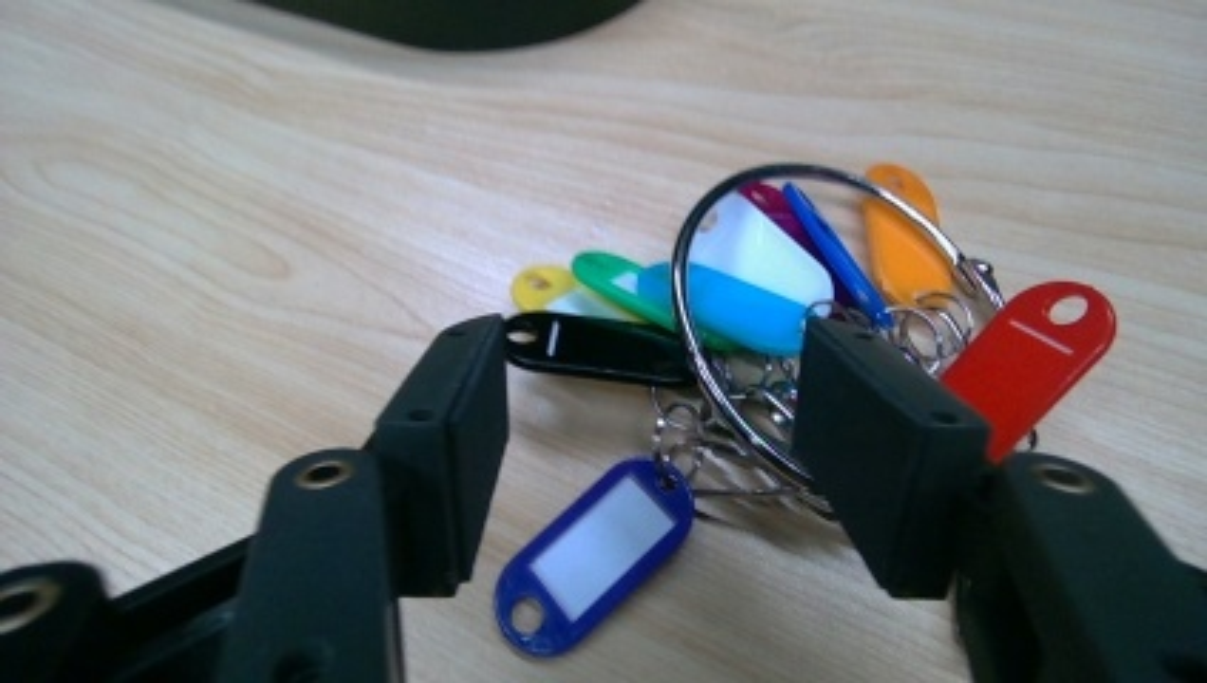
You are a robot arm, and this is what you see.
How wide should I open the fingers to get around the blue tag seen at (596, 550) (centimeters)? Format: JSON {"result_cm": 2.1}
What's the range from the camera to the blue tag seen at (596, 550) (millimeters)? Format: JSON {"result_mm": 126}
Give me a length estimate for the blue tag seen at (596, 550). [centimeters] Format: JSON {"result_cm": 4.7}
